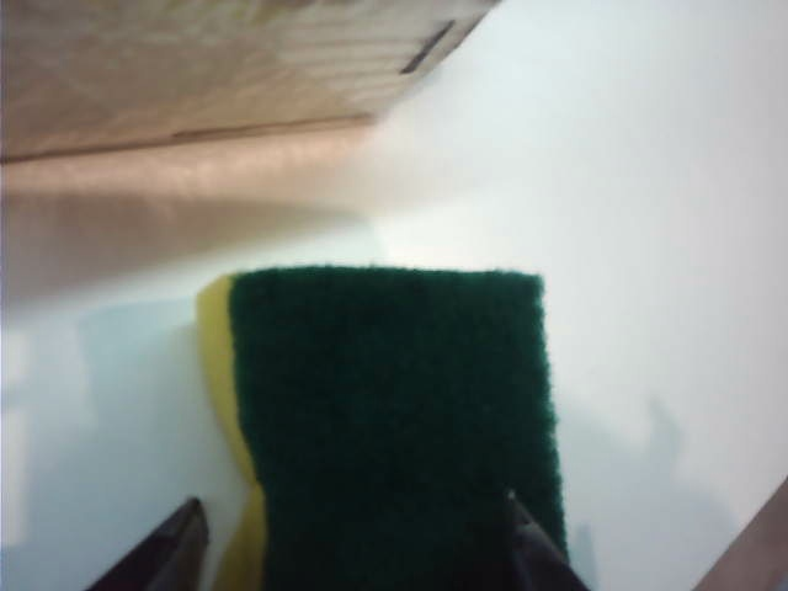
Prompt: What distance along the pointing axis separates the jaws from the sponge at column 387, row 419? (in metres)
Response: 0.012 metres in the pointing direction.

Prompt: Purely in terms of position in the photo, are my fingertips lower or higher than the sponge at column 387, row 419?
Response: The fingertips are lower in the photo.

